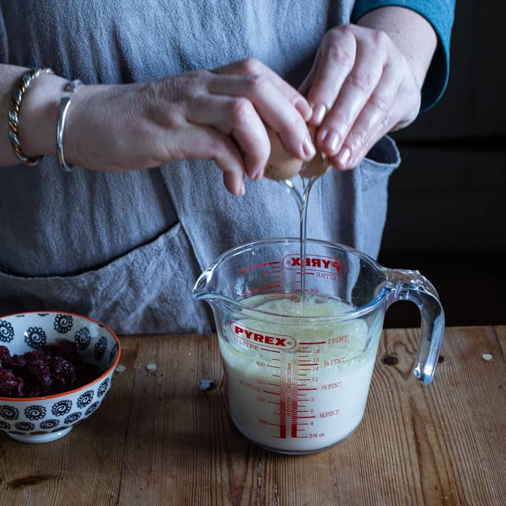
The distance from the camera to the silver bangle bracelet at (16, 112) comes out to 67.5 cm.
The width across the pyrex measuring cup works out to 13.6 cm.
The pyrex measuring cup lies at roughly 64.6 cm from the camera.
